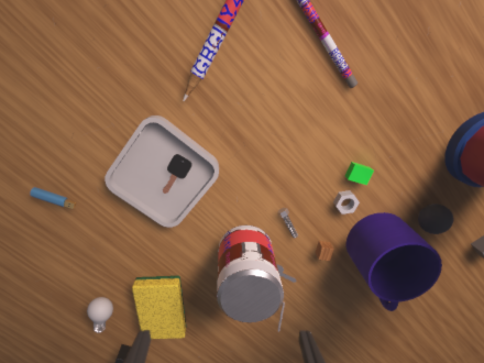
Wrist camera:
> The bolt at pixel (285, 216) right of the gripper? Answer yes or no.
Yes
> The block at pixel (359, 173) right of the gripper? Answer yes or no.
Yes
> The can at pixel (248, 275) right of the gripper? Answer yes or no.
Yes
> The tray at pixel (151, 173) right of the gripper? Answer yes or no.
No
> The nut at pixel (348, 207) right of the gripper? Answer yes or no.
Yes
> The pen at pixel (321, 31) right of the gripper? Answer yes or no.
Yes
